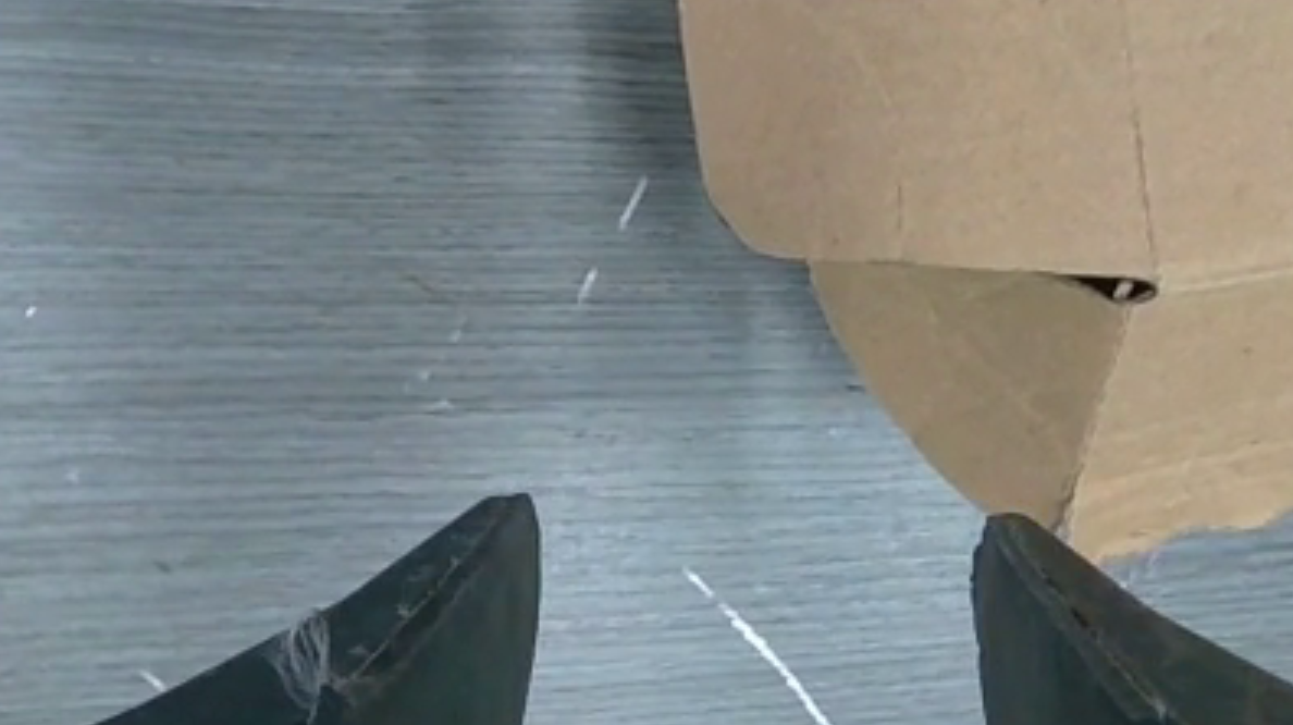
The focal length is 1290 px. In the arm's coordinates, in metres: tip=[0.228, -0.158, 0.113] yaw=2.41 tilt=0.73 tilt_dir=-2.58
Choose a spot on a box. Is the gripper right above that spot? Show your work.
Box: pixel (1242, 11)
Spot straight below the gripper: (620, 365)
Error right in the picture ≈ 0.072 m
Error up in the picture ≈ 0.062 m
Picture right, in the arm's axes = (cos(yaw), sin(yaw)) = (cos(2.41), sin(2.41)) = (-0.744, 0.668)
Picture up, in the arm's axes = (-sin(yaw), cos(yaw)) = (-0.668, -0.744)
Move = error right × picture right + error up × picture up = 0.072 × (-0.744, 0.668) + 0.062 × (-0.668, -0.744) = (-0.095, 0.002) m
Target = tip + move = (0.228, -0.158) + (-0.095, 0.002) = (0.133, -0.156) m
Distance to move = √((-0.095)² + 0.002²) = 0.095 m
Lined up (within 0.02 m)? 0.095 ≥ 0.02, so no
